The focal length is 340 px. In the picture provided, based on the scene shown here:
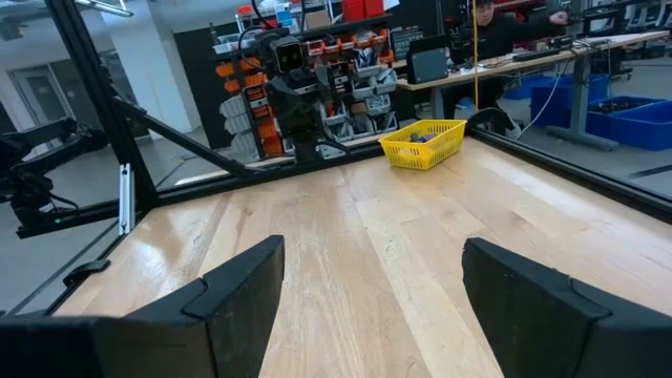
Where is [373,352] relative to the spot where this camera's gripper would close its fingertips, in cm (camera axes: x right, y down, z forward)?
(1.8, 11.3, 16.3)

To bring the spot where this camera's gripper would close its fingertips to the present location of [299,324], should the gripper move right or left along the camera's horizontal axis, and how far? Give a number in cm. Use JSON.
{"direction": "left", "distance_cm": 4.6}

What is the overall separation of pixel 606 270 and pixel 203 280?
367 millimetres

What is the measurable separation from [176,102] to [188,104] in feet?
0.500

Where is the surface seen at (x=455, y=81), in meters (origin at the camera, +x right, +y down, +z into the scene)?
(0.791, -0.733, 2.263)

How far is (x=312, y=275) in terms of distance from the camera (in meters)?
0.380

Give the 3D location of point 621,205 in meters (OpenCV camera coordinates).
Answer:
(0.338, 0.018, 0.397)

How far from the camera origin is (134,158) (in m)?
0.686

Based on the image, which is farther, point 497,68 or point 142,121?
point 497,68

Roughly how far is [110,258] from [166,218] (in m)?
0.122

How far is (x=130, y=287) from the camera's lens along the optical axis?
42.5 centimetres

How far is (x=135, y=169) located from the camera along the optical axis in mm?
691

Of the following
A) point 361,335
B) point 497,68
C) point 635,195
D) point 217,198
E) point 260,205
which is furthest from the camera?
point 497,68

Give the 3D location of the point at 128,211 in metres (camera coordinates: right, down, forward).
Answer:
(-0.393, 0.040, 0.628)

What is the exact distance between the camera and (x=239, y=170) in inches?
28.87

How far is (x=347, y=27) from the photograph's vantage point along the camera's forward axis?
8.711ft

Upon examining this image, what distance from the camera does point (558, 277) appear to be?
0.073 m

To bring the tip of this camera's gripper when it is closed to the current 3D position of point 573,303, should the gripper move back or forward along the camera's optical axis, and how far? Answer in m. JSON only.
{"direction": "back", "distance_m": 0.048}

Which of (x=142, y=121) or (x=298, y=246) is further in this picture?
(x=142, y=121)

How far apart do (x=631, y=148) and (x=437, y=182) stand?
2.830m

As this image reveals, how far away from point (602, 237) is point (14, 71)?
5.781 metres

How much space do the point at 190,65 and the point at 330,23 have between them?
1.752 metres

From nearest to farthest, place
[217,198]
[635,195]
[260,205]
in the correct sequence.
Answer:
1. [635,195]
2. [260,205]
3. [217,198]

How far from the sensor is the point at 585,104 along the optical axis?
8.900ft

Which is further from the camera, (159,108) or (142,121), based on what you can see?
(159,108)

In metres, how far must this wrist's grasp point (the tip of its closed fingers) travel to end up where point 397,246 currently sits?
0.306

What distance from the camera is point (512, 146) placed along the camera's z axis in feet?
1.976
